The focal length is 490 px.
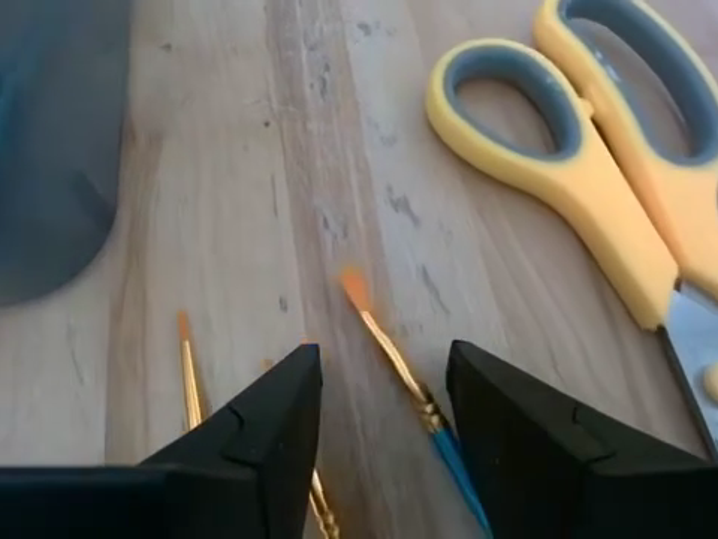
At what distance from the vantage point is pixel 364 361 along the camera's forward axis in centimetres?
10.5

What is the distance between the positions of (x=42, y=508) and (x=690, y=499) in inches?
2.12

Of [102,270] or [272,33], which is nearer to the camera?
[102,270]

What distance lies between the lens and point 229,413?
0.233 ft

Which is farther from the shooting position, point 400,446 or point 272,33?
point 272,33

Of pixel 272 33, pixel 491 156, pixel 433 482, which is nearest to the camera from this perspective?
pixel 433 482

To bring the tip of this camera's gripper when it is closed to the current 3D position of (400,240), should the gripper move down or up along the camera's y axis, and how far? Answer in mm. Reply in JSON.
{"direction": "up", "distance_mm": 27}

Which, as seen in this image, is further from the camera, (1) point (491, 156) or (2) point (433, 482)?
(1) point (491, 156)

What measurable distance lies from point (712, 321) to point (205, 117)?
5.08 inches

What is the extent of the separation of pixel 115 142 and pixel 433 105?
0.082m

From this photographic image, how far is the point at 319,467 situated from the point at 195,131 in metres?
0.088

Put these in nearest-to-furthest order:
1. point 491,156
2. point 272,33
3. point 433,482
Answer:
point 433,482 < point 491,156 < point 272,33

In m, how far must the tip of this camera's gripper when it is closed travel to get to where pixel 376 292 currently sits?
0.015

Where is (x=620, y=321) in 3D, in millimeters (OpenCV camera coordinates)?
(57, 11, 109)

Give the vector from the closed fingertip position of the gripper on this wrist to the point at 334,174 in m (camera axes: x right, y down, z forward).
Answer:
(-0.011, -0.044, 0.011)

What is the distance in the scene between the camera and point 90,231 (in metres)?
0.114

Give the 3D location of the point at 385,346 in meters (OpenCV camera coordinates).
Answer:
(0.005, 0.016, 0.104)

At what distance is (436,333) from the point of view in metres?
0.107

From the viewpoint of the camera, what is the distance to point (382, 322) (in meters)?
0.108

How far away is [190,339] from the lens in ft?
0.346

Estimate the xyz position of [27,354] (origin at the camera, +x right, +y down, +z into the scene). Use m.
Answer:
(-0.074, 0.019, 0.103)

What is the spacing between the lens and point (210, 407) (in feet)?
0.330

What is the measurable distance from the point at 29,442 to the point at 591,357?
12.1cm

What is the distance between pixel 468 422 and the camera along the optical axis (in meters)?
0.094

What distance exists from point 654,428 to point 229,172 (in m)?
0.111

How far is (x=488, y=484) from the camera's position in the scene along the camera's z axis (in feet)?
0.283

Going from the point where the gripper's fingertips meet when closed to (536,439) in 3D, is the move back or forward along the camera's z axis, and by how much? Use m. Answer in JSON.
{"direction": "back", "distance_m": 0.040}
